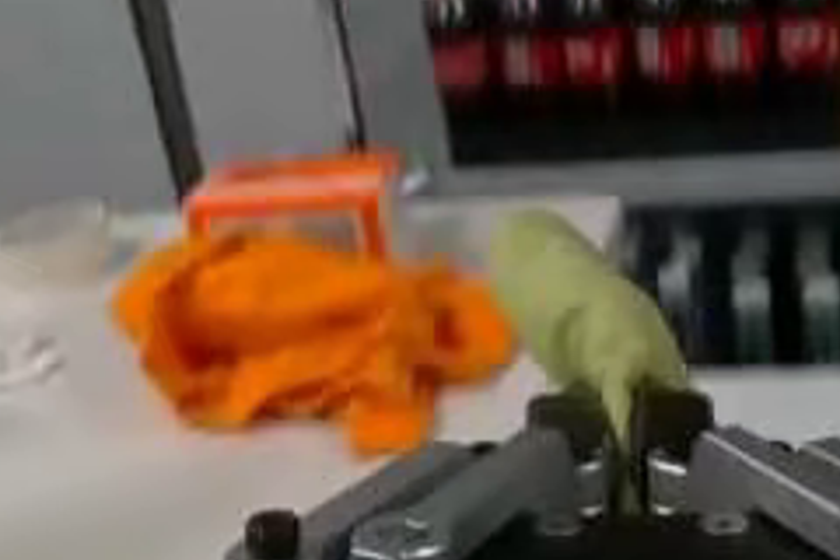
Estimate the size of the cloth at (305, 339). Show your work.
True size ≈ 25.0 cm
Edge pixels: (112, 308), (492, 370)
Size in the image = √((492 − 112)² + (370 − 308)²) = 385 px
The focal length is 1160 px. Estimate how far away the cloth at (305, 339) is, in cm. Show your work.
Depth = focal length × true size / size in the image = 1160 × 25.0 / 385 = 75.3 cm
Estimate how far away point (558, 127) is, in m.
1.202
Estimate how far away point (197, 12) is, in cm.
186.6
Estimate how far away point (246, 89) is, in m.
1.889
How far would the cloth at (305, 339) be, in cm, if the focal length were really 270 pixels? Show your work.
Depth = focal length × true size / size in the image = 270 × 25.0 / 385 = 17.5 cm
